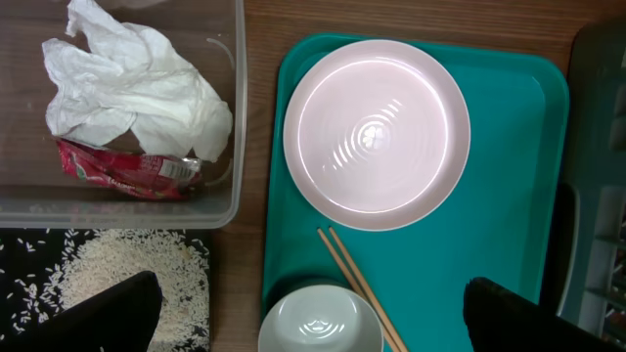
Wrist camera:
1. 10 centimetres of clearance, enough for the plate near column 377, row 131?
Options: No | Yes
No
